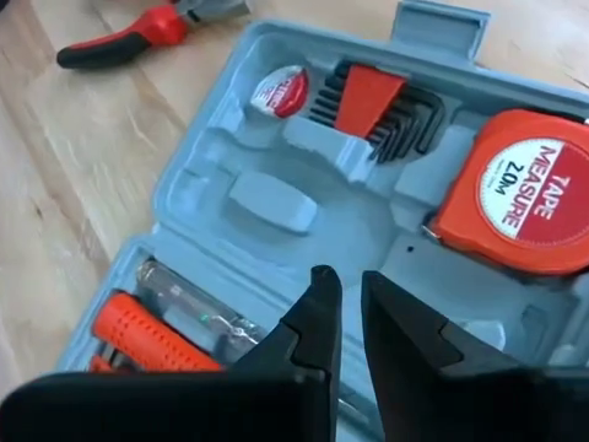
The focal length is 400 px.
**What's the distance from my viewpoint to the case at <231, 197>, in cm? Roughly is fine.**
Close to 21 centimetres.

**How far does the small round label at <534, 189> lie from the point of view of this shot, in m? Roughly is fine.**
I'd estimate 0.14 metres.

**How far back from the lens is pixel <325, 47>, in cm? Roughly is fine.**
The depth is 20 centimetres.

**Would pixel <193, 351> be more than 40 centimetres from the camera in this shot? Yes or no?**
no

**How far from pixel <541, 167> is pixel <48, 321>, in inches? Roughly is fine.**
Estimated: 11 inches.

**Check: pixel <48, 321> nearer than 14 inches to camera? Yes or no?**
yes

